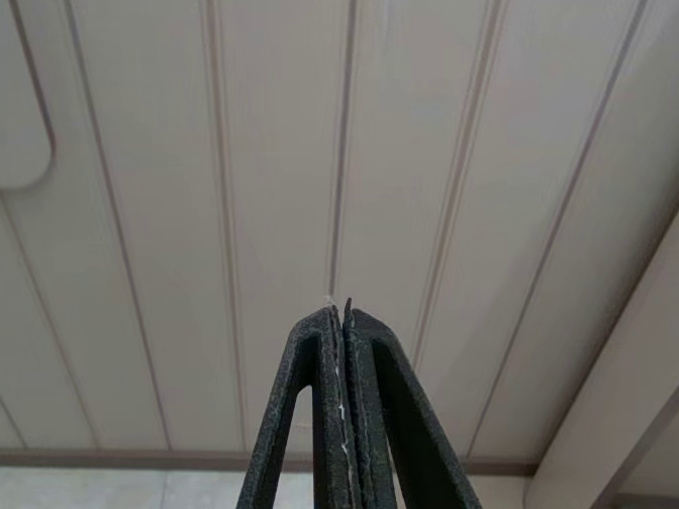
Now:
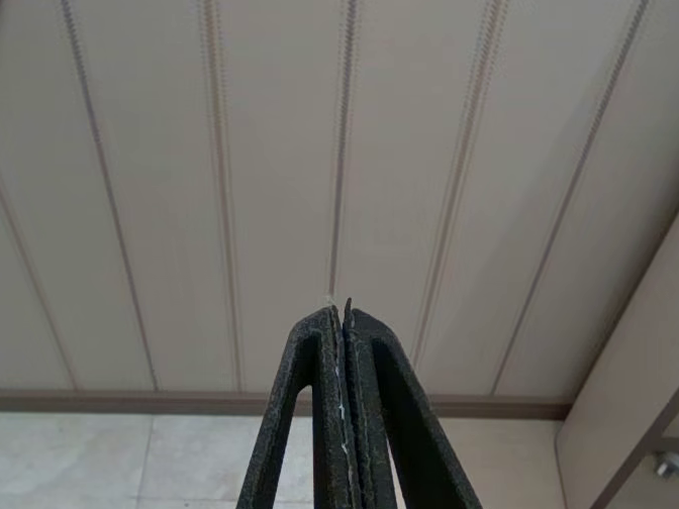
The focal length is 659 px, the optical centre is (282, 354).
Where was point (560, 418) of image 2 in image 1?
[529, 475]
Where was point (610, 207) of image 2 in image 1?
[563, 313]
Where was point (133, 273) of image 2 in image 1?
[153, 358]
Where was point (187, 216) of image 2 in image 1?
[201, 317]
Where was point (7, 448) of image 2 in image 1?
[37, 502]
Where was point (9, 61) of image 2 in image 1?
[55, 204]
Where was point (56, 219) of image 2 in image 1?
[87, 318]
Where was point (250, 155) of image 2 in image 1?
[255, 272]
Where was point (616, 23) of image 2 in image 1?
[560, 182]
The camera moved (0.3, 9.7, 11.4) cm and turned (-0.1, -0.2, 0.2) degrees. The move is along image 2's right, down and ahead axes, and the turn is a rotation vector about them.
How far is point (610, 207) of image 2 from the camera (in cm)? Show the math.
In image 1: (563, 313)
Lens distortion: small
With the camera's turn undone = (563, 313) rotated by (0.1, 0.2, -0.2) degrees = (566, 311)
Disparity in y = 311 - 207 = 104 px
Pixels from centre = 311 - 354 = -43 px
Depth = (focal length · move down - pixels from centre · move ahead) / disparity = (659 · 9.7 - (-43) · 11.4) / 104 = (6392.3 - (-490.2)) / 104 = 6882.5 / 104 = 66.2 cm
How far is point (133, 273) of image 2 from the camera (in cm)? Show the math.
In image 1: (153, 358)
Lens distortion: small
With the camera's turn undone = (153, 358) rotated by (0.1, 0.2, -0.2) degrees = (155, 357)
Disparity in y = 357 - 273 = 84 px
Pixels from centre = 357 - 354 = 3 px
Depth = (focal length · move down - pixels from centre · move ahead) / disparity = (659 · 9.7 - 3 · 11.4) / 84 = (6392.3 - 34.2) / 84 = 6358.1 / 84 = 75.7 cm
